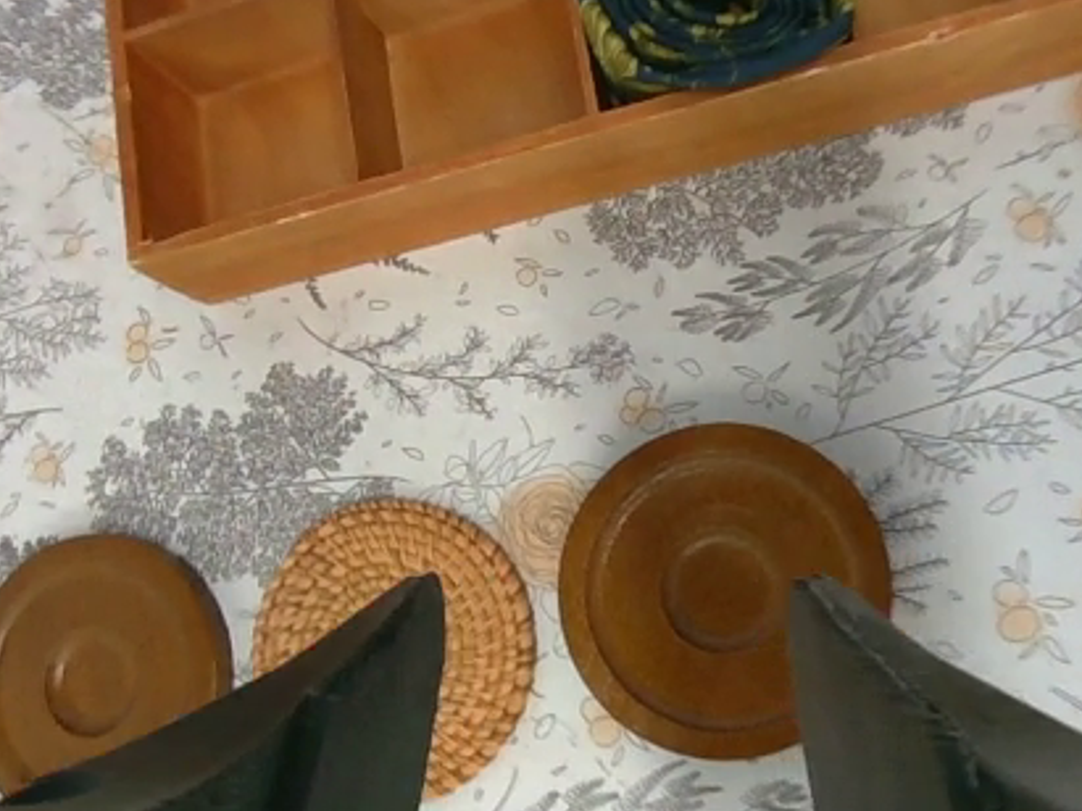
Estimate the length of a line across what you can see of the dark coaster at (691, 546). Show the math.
True size: about 10.7 cm
Opposite edges: (622, 720), (808, 449)
Size in pixels = sqrt((808 - 622)^2 + (720 - 449)^2) = 329 px
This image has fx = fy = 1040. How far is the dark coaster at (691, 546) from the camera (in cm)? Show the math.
Distance = focal length * true size / size in pixels = 1040 * 10.7 / 329 = 33.8 cm
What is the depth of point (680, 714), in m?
0.33
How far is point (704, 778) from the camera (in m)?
0.34
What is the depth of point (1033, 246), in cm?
34.1
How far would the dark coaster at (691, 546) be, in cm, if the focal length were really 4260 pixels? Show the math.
Distance = focal length * true size / size in pixels = 4260 * 10.7 / 329 = 138.5 cm
